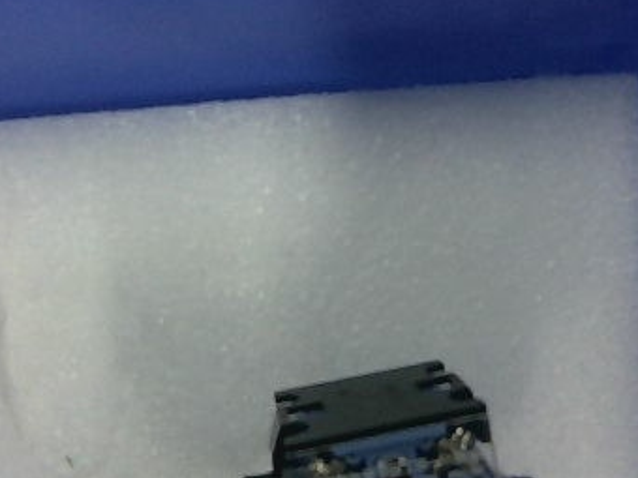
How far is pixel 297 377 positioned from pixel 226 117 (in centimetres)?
5.9

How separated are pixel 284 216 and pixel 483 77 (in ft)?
0.172

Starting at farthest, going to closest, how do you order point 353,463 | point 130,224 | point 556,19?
point 130,224
point 556,19
point 353,463

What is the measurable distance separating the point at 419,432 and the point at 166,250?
71 millimetres

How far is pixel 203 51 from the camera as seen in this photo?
169mm

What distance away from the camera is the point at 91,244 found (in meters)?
0.190

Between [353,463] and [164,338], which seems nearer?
[353,463]

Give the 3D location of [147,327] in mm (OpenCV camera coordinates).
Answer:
(-38, 19, 193)

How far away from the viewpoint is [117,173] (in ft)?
0.617

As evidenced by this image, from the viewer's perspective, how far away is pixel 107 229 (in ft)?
0.621

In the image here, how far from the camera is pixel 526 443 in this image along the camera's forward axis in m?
0.199

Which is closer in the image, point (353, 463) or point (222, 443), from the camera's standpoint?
point (353, 463)

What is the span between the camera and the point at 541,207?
7.56 inches

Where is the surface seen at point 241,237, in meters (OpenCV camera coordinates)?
(-0.017, 0.000, 0.191)

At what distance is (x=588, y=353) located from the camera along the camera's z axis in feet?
0.649

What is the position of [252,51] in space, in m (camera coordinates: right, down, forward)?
(-0.013, -0.037, 0.170)

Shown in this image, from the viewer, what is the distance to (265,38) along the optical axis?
0.166 meters

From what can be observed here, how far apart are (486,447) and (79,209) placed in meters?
0.098

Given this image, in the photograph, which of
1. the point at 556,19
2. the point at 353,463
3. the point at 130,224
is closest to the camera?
the point at 353,463

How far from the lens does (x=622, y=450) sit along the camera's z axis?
7.94 inches

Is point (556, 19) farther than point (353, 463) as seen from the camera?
Yes

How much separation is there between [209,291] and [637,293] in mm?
96

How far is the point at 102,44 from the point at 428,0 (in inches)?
2.41
